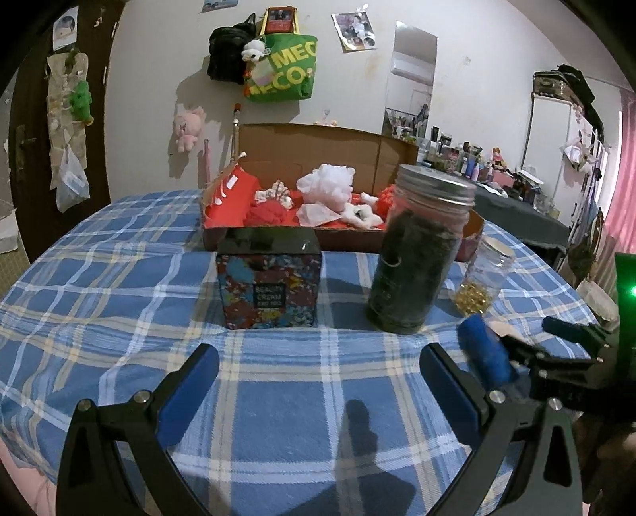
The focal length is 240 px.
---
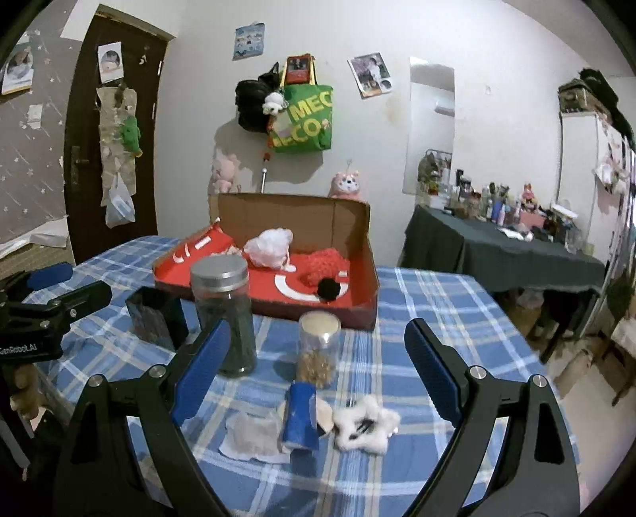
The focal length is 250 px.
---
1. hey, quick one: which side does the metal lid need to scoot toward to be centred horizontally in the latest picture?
right
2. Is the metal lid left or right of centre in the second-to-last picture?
right
